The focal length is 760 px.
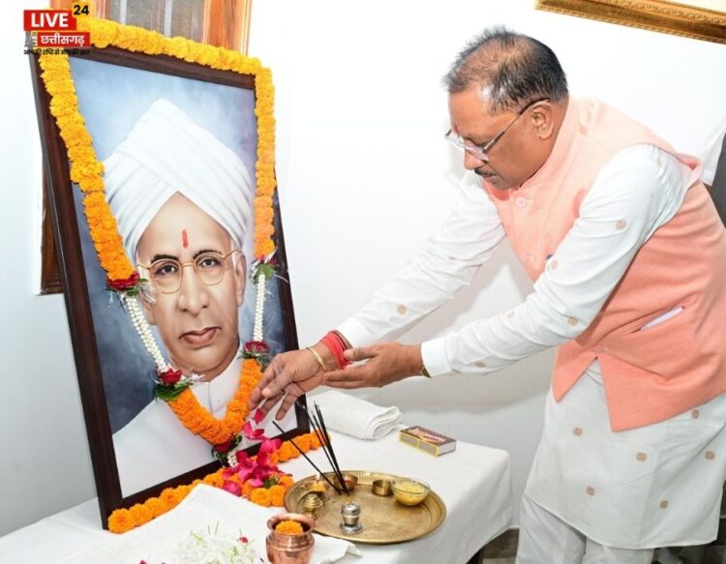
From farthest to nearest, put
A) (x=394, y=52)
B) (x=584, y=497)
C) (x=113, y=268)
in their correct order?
(x=394, y=52) > (x=584, y=497) > (x=113, y=268)

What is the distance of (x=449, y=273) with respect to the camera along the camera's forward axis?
2.26 m

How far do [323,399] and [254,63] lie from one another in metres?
1.08

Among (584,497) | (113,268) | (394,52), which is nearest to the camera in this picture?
(113,268)

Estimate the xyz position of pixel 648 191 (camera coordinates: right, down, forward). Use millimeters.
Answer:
(626, -200, 1677)

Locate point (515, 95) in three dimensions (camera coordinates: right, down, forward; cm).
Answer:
(34, -41, 168)

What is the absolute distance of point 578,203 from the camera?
1798 millimetres

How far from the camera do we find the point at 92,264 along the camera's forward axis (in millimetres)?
1652

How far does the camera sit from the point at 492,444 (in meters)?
3.15

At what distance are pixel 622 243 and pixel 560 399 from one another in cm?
54

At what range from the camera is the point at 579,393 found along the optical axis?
6.59ft

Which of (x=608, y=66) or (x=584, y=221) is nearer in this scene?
(x=584, y=221)

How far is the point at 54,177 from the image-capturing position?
1601mm

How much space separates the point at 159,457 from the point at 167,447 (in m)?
0.03

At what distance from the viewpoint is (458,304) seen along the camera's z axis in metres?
3.02

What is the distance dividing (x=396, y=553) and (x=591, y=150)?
3.32ft

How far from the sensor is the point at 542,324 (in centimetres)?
180

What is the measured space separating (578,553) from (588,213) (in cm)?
101

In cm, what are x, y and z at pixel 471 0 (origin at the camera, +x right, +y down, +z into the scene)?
(40, -103, 280)

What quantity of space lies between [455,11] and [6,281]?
1812 mm

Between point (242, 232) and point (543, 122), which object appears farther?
point (242, 232)

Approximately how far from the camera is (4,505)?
199 centimetres

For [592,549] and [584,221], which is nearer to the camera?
[584,221]
